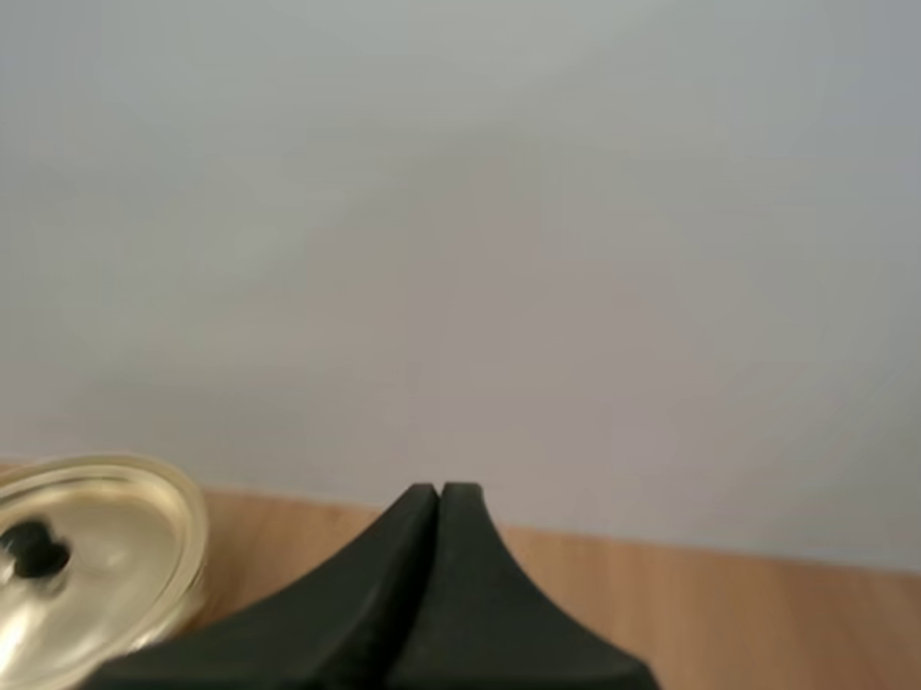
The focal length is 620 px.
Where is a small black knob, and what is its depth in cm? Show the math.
Position in the image: (37, 552)
Edge pixels: (22, 522), (49, 576)
Apparent size = sqrt((49 - 22)^2 + (576 - 522)^2) = 60 px
True size ≈ 3.4 cm
Distance = focal length * true size / apparent size = 620 * 3.4 / 60 = 35.1 cm
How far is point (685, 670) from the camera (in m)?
0.401
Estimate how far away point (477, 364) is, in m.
0.398
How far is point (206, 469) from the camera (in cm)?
47.9
